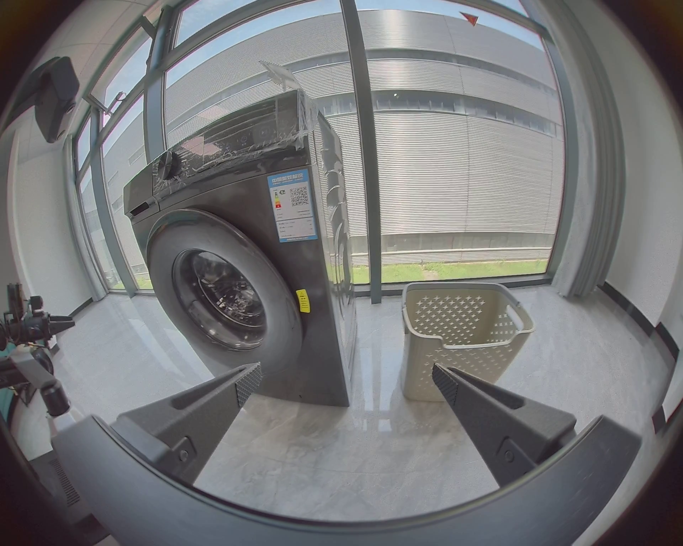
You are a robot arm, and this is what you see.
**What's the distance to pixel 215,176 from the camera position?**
0.255m

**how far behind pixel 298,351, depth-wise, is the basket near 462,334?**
0.205m

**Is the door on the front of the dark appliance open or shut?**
The door on the front of the appliance is shut.

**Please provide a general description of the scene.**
A dark front-loading washing machine stands on a pale, glossy floor beside a perforated light-coloured basket. Large windows behind them look out on a building with ribbed grey walls and a strip of grass. The two jaws of a gripper extend into the view from below.

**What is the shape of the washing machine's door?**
Round.

